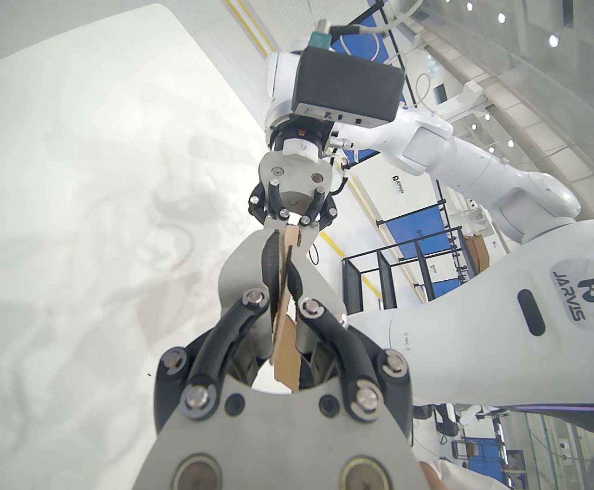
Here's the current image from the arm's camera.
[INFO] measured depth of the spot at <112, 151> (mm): 272
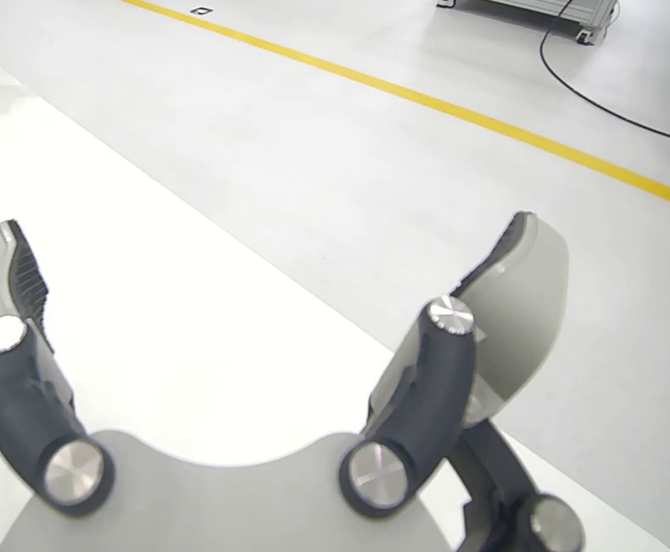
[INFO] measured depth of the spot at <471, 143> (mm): 1629
